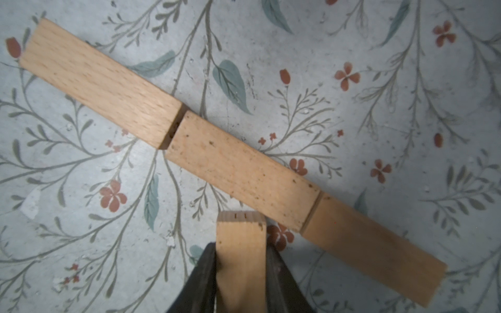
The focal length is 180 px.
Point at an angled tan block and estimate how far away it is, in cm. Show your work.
Position in the image: (58, 56)
Opposite edges: (89, 107), (116, 62)
Apparent size = √((116 - 89)² + (107 - 62)²) = 52 px
True size ≈ 2.4 cm
Depth = focal length · true size / apparent size = 180 · 2.4 / 52 = 8.3 cm
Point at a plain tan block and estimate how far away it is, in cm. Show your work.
Position in the image: (204, 149)
Opposite edges: (175, 133), (310, 210)
Apparent size = √((310 - 175)² + (210 - 133)²) = 155 px
True size ≈ 7.5 cm
Depth = focal length · true size / apparent size = 180 · 7.5 / 155 = 8.7 cm
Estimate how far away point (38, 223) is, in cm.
9.7
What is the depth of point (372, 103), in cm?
10.3
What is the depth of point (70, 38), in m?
0.084
